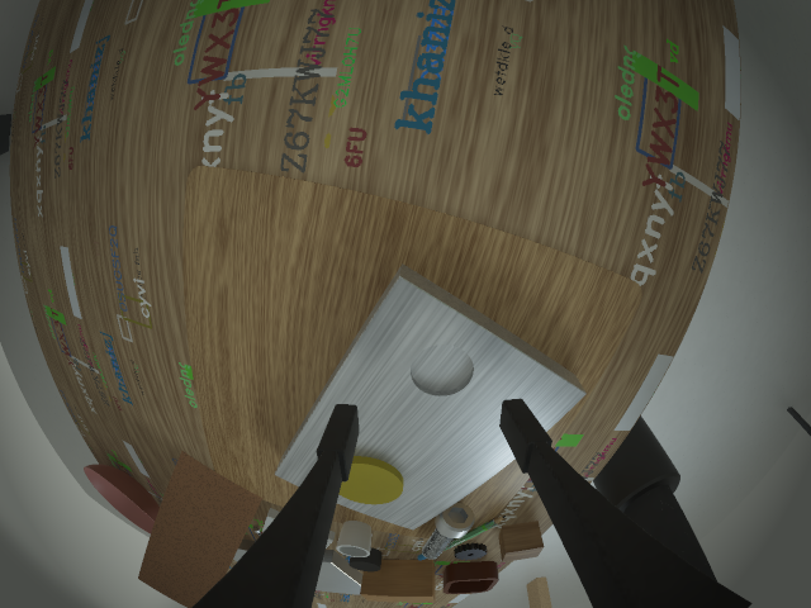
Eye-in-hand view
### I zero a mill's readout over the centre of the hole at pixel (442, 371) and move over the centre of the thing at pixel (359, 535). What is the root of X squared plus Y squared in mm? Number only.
228

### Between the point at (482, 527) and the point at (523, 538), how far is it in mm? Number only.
46

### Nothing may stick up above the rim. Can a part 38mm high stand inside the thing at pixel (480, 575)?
no

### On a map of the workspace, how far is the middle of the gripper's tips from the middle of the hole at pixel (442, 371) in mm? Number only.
7

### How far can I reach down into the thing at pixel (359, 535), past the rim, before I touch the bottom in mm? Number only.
28

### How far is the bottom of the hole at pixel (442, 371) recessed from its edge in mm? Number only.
4

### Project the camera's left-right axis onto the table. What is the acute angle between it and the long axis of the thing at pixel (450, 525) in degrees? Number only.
78

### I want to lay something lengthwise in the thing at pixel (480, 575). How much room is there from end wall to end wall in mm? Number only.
63

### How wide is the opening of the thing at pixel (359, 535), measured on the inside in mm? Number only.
27

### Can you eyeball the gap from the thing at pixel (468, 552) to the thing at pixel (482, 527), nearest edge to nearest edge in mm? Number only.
14

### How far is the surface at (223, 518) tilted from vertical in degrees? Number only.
51

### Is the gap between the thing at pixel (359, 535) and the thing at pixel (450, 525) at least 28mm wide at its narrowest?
yes

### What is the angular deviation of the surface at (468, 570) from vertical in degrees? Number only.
0

